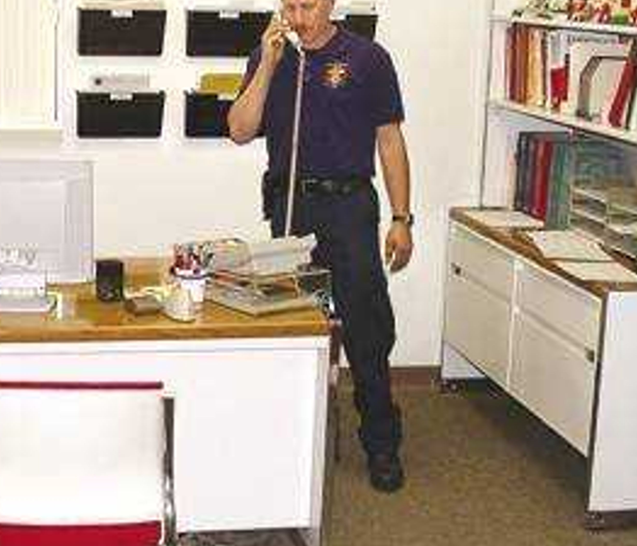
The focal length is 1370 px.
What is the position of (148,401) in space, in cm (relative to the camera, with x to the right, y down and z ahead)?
(-34, 26, 277)

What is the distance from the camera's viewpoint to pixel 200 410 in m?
3.75

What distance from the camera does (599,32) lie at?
466 cm

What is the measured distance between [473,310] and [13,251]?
7.44 feet

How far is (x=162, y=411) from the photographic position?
110 inches

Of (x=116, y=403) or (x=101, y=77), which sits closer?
(x=116, y=403)

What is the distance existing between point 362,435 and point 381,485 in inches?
7.6

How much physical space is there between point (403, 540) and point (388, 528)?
0.34ft

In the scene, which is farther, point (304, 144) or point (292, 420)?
point (304, 144)

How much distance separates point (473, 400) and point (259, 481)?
1950mm

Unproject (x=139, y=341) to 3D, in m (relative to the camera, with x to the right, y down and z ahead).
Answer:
(-0.46, 0.18, 3.53)

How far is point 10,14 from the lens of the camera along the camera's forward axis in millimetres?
5120

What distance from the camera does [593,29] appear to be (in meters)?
4.59

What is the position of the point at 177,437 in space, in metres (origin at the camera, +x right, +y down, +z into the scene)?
(-0.39, 0.46, 3.76)

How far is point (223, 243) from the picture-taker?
3927 millimetres

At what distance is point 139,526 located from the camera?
9.38 feet

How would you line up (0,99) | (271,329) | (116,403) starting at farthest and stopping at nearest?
1. (0,99)
2. (271,329)
3. (116,403)

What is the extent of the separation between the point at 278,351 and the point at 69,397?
3.60ft

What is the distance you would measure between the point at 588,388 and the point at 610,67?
114 cm

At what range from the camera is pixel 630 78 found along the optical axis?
14.5ft

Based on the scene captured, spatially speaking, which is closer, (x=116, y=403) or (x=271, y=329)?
(x=116, y=403)

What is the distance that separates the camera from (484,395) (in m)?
5.69

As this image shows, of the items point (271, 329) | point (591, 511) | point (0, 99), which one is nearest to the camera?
point (271, 329)
